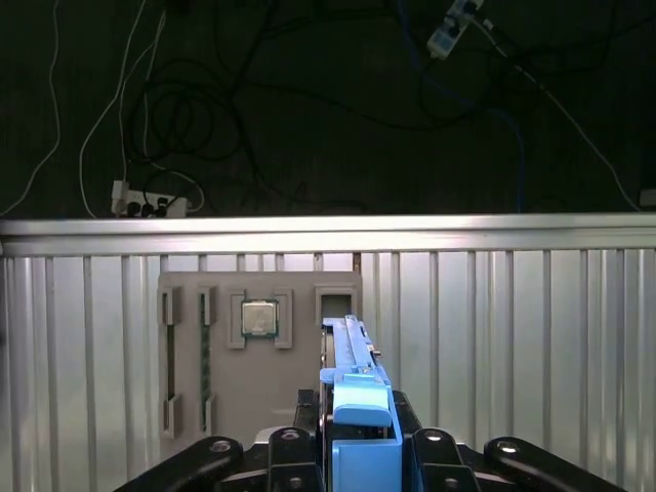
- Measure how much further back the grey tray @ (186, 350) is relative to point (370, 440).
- 0.289 metres
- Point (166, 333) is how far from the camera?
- 0.397 metres
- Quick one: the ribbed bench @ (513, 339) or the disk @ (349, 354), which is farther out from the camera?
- the ribbed bench
